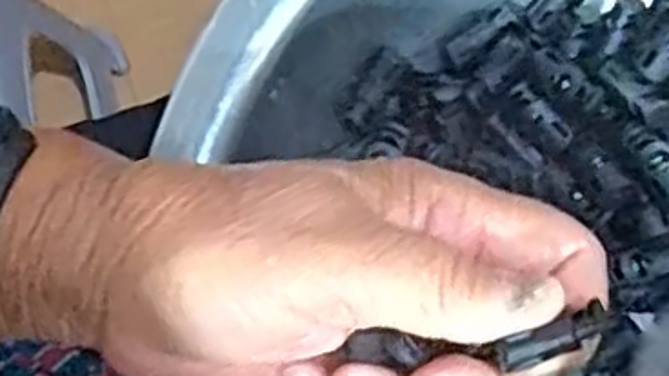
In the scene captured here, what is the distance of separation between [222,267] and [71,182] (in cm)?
4.5

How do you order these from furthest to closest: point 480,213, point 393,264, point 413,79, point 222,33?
point 413,79 → point 222,33 → point 480,213 → point 393,264

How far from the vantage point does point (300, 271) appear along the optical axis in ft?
0.761

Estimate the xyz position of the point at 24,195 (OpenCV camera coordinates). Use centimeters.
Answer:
(-7.4, 0.2, 25.1)

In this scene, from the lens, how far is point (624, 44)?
1.124 ft

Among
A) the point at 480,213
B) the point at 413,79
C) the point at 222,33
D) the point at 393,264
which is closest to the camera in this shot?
the point at 393,264

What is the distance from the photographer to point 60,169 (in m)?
0.253

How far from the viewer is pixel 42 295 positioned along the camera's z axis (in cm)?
25.8

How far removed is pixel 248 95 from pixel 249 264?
3.65 inches

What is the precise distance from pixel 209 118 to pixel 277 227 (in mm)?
84

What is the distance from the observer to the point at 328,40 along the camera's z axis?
32.0cm

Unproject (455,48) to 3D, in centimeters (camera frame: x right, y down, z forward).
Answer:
(4.0, -4.6, 34.3)

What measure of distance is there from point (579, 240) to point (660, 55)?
0.100 meters

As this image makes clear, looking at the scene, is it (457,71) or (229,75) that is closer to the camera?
(229,75)

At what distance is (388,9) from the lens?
32.4 centimetres

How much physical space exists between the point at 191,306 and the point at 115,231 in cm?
2.6

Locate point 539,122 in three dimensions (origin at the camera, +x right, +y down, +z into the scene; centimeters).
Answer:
(6.8, -2.2, 34.5)

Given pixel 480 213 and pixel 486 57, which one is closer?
pixel 480 213

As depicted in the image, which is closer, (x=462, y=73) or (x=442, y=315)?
(x=442, y=315)

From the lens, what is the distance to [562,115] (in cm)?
34.3

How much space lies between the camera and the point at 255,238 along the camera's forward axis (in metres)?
0.236

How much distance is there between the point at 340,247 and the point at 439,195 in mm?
38

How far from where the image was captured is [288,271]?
0.232m
